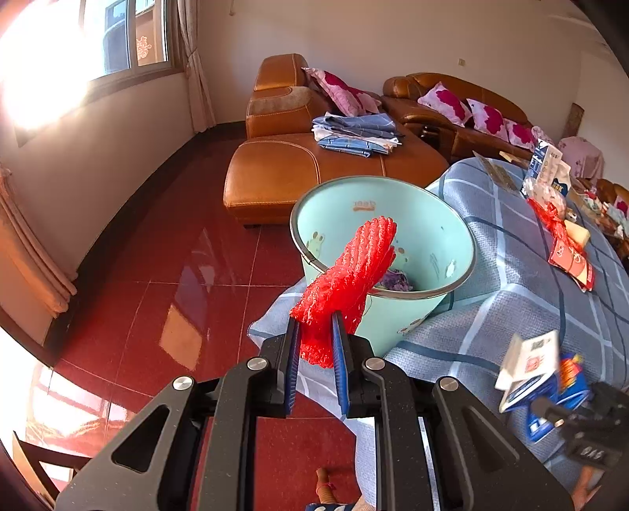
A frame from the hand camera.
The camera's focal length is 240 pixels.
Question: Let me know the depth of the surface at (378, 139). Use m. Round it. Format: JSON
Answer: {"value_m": 0.90}

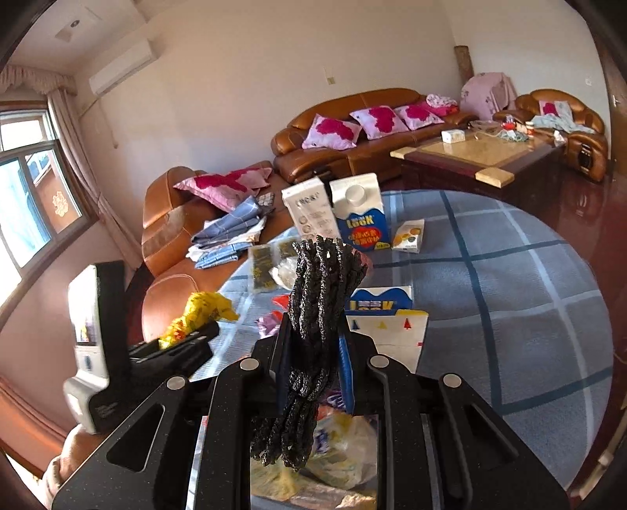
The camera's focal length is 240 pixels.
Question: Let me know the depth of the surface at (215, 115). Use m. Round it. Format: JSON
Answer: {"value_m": 2.11}

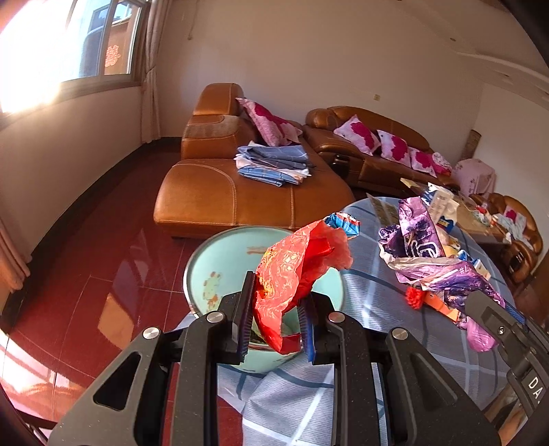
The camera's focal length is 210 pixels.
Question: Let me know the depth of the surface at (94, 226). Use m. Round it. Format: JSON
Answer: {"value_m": 1.03}

